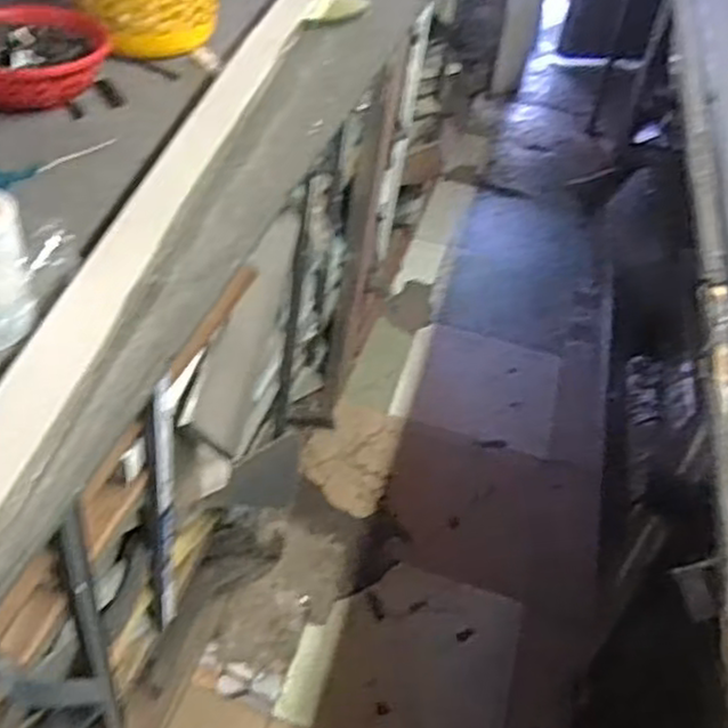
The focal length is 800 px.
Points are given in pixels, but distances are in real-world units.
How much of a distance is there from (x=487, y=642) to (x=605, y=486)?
409mm

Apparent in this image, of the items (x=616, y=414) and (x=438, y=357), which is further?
(x=438, y=357)

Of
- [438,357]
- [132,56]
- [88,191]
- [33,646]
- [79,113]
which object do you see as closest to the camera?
[33,646]

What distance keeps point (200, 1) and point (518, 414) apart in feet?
4.36

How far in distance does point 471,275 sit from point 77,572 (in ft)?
6.49

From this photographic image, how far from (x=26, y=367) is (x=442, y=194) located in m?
2.26

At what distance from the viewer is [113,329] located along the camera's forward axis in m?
0.62

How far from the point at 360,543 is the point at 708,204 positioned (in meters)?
0.94

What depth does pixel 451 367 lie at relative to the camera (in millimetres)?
2133

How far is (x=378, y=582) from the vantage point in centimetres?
159.2

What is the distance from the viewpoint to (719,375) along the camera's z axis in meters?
0.84

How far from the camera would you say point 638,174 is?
2.15 metres

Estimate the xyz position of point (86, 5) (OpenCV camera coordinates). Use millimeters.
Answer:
(-340, -440, 942)

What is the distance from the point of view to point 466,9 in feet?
7.15

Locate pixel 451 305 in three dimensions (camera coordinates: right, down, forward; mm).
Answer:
(248, -172, 2353)

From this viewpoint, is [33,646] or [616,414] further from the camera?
[616,414]

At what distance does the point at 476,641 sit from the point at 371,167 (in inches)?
35.76

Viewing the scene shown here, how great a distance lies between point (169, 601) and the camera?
1.02 metres

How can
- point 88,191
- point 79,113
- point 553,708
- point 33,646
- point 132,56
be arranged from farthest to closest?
point 553,708
point 132,56
point 79,113
point 88,191
point 33,646

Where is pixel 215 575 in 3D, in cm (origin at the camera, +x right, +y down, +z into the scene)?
(-26.3, 37.1, 139.0)

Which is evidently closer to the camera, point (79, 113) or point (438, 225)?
point (79, 113)

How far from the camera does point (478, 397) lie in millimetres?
2079

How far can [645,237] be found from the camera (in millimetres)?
2211
